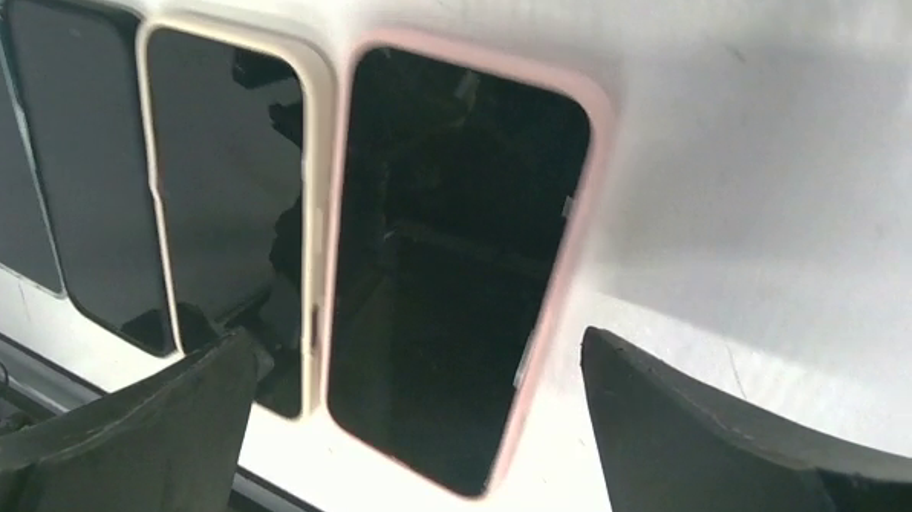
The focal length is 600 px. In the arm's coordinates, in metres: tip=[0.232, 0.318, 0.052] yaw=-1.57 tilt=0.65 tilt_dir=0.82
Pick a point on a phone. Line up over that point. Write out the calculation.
Phone: pixel (74, 52)
Where the gripper would land: (471, 290)
Offset right in the image ~ -0.159 m
Offset up in the image ~ 0.060 m
Image right, in the arm's axes = (cos(yaw), sin(yaw)) = (cos(-1.57), sin(-1.57)) = (0.001, -1.000)
Image up, in the arm's axes = (-sin(yaw), cos(yaw)) = (1.000, 0.001)
Move = offset right * image right + offset up * image up = -0.159 * (0.001, -1.000) + 0.060 * (1.000, 0.001) = (0.060, 0.159) m
New position = tip + move = (0.232, 0.318) + (0.060, 0.159) = (0.292, 0.477) m
Distance to move = sqrt(0.060**2 + 0.159**2) = 0.170 m
Lined up before moving (within 0.02 m)? 0.170 >= 0.02, so no
